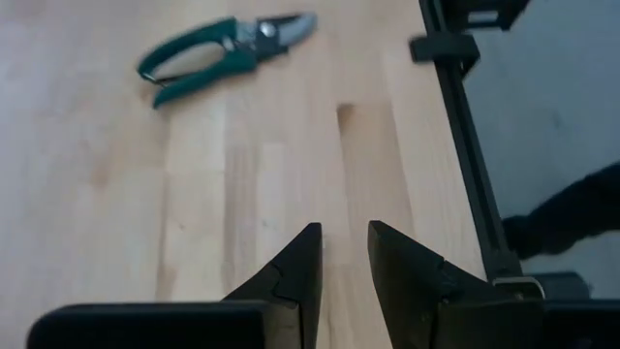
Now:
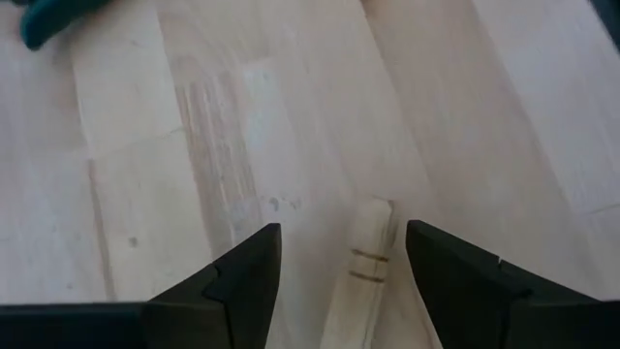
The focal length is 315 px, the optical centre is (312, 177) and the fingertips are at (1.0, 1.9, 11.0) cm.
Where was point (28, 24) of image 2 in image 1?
[159, 96]
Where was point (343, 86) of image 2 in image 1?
[316, 168]
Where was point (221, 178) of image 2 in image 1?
[238, 203]
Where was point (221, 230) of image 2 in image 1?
[232, 232]
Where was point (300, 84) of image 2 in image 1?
[294, 162]
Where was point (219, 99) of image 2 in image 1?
[248, 159]
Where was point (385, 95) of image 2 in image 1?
[337, 178]
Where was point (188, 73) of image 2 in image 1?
[235, 140]
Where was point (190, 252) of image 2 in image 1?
[212, 241]
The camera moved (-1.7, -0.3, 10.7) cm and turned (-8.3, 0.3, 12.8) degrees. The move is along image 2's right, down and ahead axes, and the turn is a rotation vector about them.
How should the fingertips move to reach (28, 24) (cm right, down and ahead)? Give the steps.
Same point in image 1: (159, 96)
Lens distortion: small
Corrected for the turn = (159, 96) rotated by (8.3, -0.3, -12.8) degrees = (131, 84)
Disparity in x = 131 - 28 = 103 px
Pixels from centre = 131 - 312 = -181 px
Depth = (focal length * move right - pixels from centre * move ahead) / disparity = (315 * (-1.7) - (-181) * 10.7) / 103 = (-535.5 - (-1936.7)) / 103 = 1401.2 / 103 = 13.6 cm
Right of the camera ~ -12.4 cm
Down from the camera ~ -6.7 cm
From the fingertips = (right, down, depth) - fingertips = (-12.4, -6.7, 13.6) - (1.0, 1.9, 11.0) = (-13.4, -8.6, 2.6) cm
Between the fingers? no
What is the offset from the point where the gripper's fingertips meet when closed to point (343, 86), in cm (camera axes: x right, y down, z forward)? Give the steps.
Same point in image 1: (316, 168)
Lens distortion: small
Corrected for the turn = (316, 168) rotated by (8.3, -0.3, -12.8) degrees = (307, 122)
Disparity in x = 307 - 343 = -36 px
Pixels from centre = 307 - 312 = -5 px
Depth = (focal length * move right - pixels from centre * move ahead) / disparity = (315 * (-1.7) - (-5) * 10.7) / (-36) = (-535.5 - (-53.5)) / (-36) = -482 / (-36) = 13.4 cm
Right of the camera = (x - centre x) * depth / focal length = (343 - 312) * 13.4 / 315 = 1.3 cm
Down from the camera = (y - centre y) * depth / focal length = (86 - 177) * 13.4 / 315 = -3.9 cm
From the fingertips = (right, down, depth) - fingertips = (1.3, -3.9, 13.4) - (1.0, 1.9, 11.0) = (0.3, -5.8, 2.4) cm
Between the fingers? no
